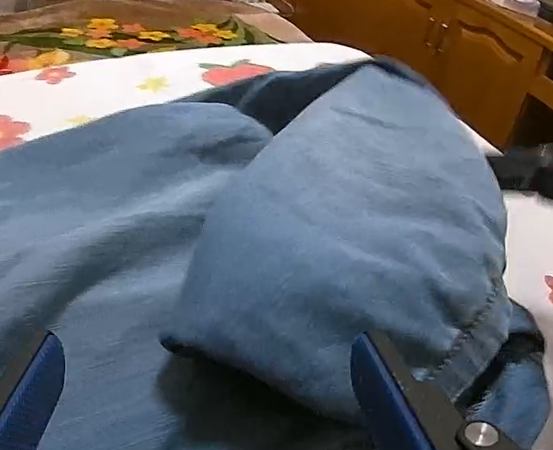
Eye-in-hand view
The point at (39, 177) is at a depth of 215 millimetres.
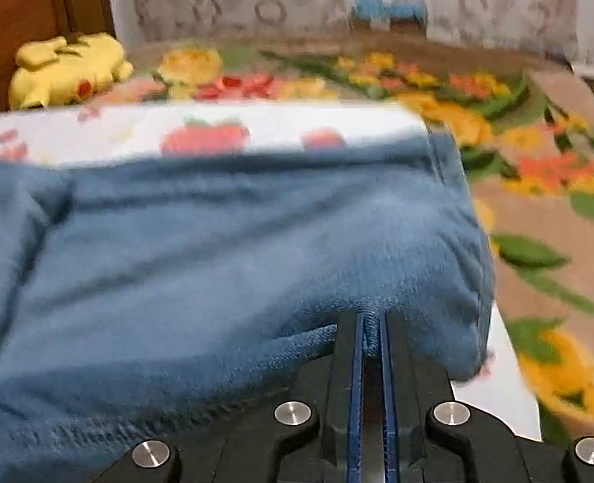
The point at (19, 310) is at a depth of 227 millimetres.
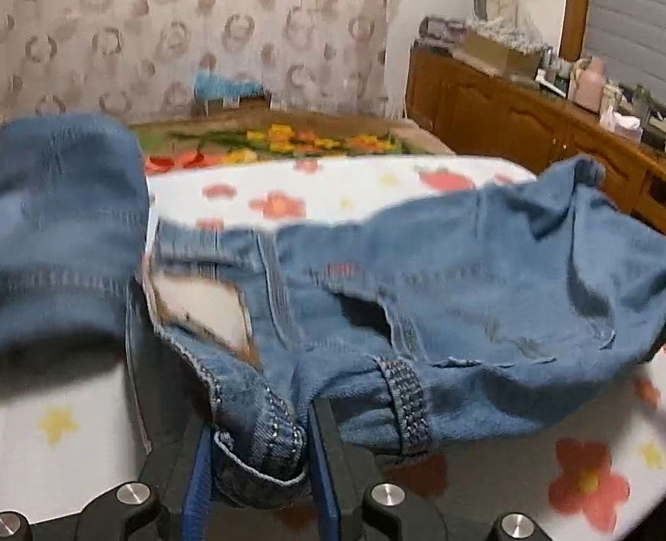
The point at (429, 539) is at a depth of 64 millimetres.
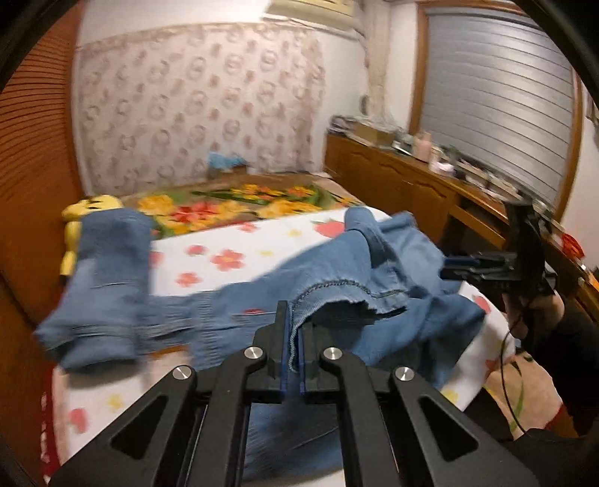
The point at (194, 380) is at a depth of 63 millimetres.
